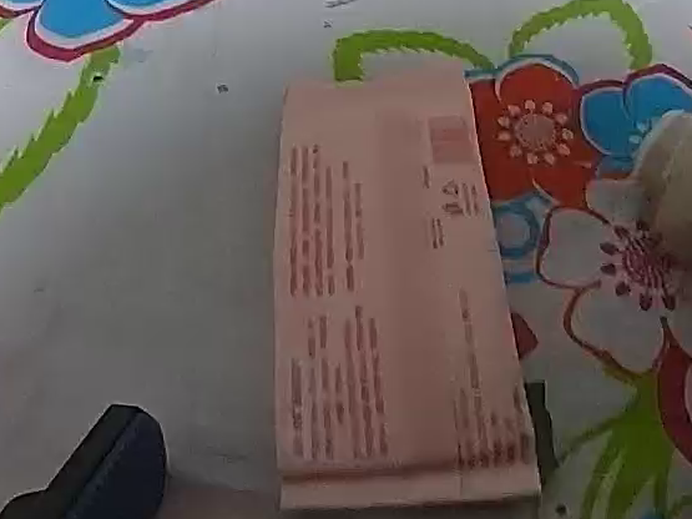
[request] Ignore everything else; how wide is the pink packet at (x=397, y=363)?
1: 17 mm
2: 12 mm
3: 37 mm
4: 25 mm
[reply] 3
